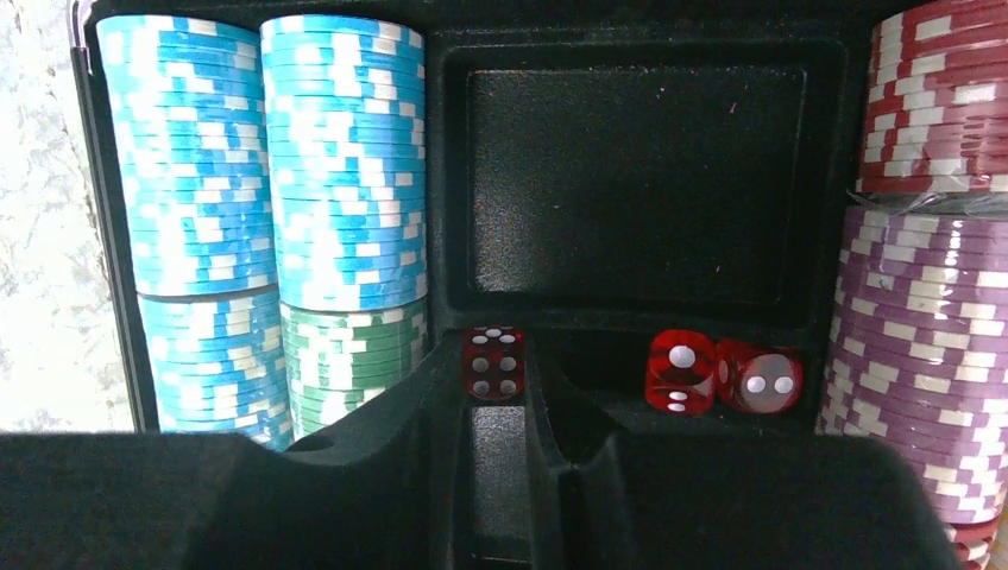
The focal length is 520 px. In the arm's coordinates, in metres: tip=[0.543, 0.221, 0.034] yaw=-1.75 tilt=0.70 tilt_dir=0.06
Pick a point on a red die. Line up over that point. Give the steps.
Red die: at (493, 358)
Going straight down, the gripper lands at: (493, 347)
Gap right in the image ≈ 0.002 m
Gap up in the image ≈ -0.001 m
Image right, in the arm's axes = (cos(yaw), sin(yaw)) = (cos(-1.75), sin(-1.75)) = (-0.178, -0.984)
Image up, in the arm's axes = (-sin(yaw), cos(yaw)) = (0.984, -0.178)
Move = gap right × image right + gap up × image up = 0.002 × (-0.178, -0.984) + (-0.001) × (0.984, -0.178) = (-0.001, -0.002) m
New position = tip + move = (0.543, 0.221) + (-0.001, -0.002) = (0.542, 0.219) m
Distance to move = √((-0.001)² + (-0.002)²) = 0.002 m
Lined up before the move (within 0.02 m)? 0.002 < 0.02, so yes
